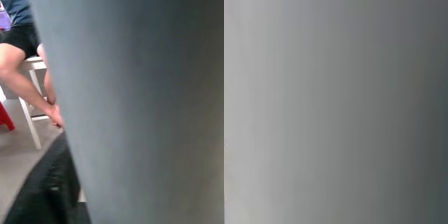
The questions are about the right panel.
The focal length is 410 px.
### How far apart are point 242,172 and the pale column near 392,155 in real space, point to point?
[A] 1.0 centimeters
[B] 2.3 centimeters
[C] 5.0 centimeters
B

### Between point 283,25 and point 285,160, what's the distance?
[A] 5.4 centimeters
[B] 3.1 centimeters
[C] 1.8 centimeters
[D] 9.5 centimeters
C

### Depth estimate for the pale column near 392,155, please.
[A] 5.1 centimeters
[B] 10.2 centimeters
A

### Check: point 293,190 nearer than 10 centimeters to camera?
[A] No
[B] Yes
B

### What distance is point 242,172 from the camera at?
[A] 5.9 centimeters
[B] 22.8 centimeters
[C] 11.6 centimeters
A

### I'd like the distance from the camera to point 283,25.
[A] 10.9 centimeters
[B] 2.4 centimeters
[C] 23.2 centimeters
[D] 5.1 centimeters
D

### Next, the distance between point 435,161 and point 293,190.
1.9 centimeters

